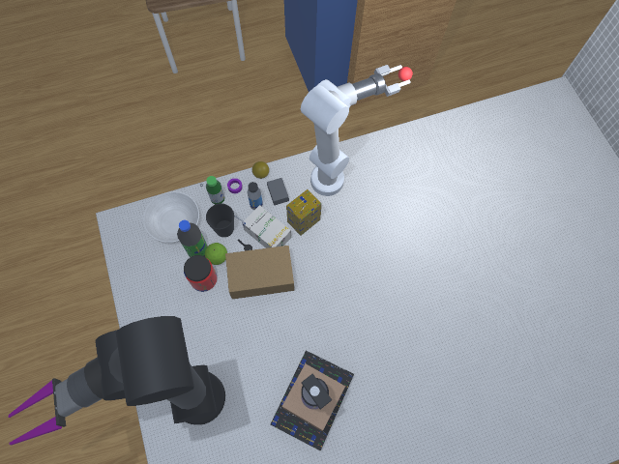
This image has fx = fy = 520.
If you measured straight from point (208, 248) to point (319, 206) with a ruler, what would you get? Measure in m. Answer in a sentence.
That's roughly 0.36 metres.
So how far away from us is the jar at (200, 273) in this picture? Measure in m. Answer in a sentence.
Its depth is about 1.46 metres.
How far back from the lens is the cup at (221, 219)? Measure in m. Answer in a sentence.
It's about 1.63 metres away.
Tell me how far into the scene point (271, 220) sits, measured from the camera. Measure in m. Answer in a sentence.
It's about 1.58 metres away.
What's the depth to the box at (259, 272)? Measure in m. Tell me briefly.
Roughly 1.50 metres.
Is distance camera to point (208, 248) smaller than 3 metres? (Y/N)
Y
